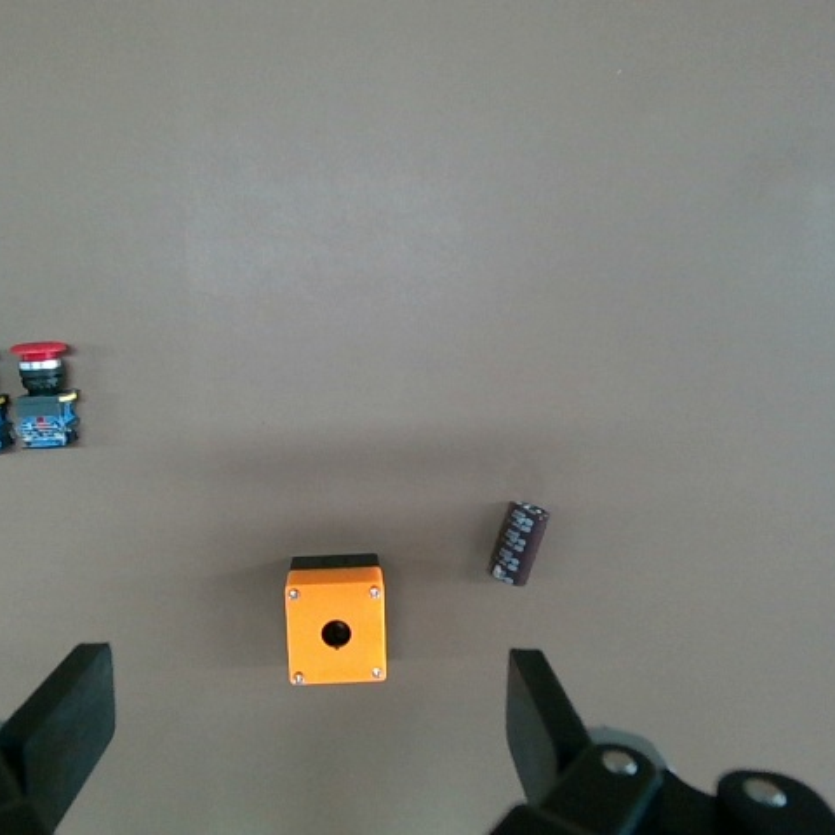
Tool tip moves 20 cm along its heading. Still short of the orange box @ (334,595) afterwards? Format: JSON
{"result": true}

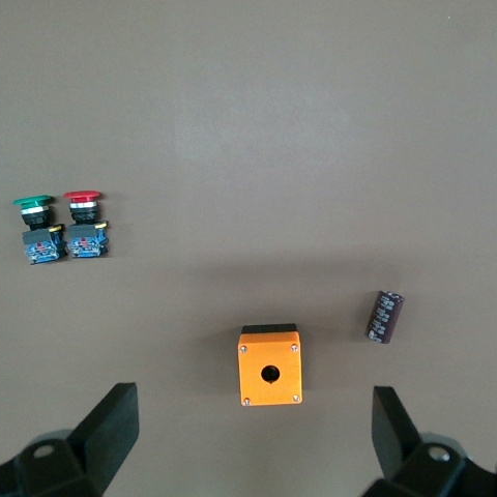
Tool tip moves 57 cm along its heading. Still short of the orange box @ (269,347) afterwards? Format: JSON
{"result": false}

